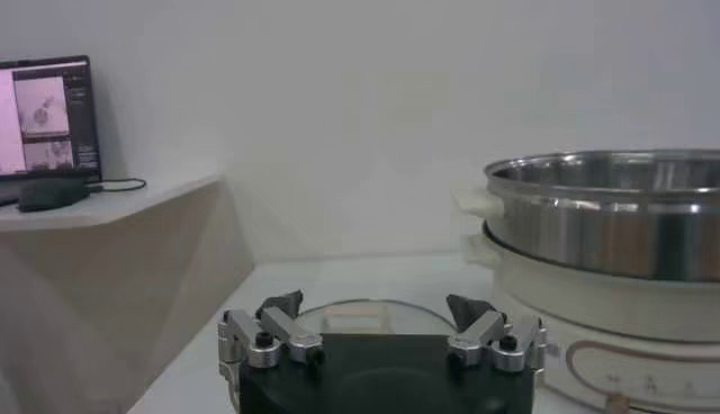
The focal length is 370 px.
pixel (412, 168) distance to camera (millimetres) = 748
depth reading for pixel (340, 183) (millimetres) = 773
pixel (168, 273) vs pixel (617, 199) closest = pixel (617, 199)
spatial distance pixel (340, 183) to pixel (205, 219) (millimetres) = 320
